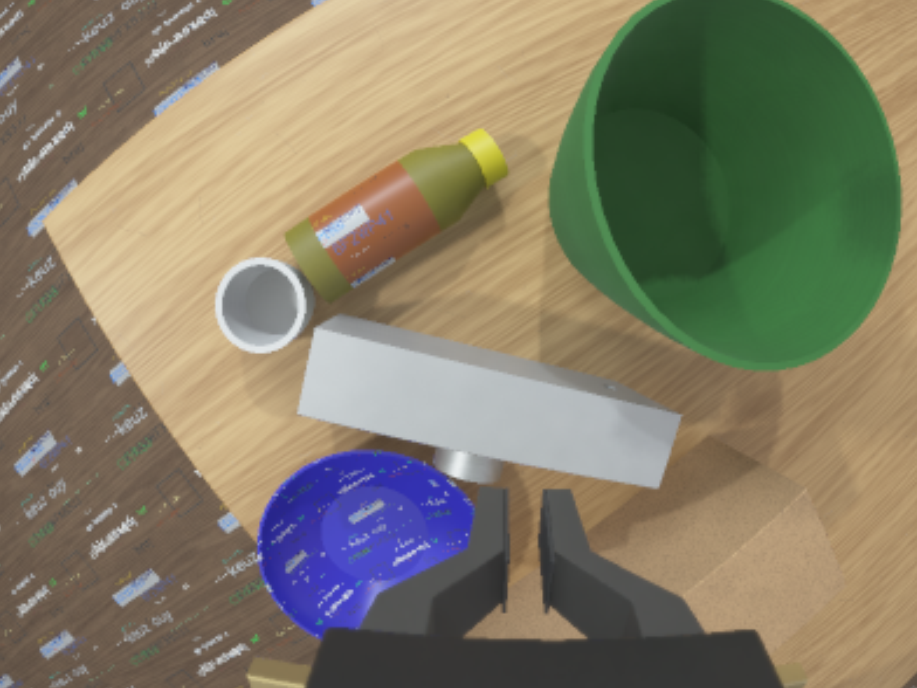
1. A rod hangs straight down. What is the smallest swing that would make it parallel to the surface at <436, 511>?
52°
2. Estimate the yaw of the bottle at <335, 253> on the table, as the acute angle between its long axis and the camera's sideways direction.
32°
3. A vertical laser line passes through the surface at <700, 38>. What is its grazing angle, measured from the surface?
8°
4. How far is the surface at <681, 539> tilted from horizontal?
90°
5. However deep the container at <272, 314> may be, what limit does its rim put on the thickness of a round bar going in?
40 millimeters
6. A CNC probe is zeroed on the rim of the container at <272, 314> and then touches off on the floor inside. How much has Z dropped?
38 millimeters
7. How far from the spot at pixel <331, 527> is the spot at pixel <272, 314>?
131 millimeters
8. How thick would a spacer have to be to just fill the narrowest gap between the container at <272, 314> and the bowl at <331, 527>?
61 millimeters
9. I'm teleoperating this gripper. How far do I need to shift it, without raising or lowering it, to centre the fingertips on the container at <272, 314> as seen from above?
121 millimeters
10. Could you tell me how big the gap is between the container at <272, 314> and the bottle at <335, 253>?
5 millimeters
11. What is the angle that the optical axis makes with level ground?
81°
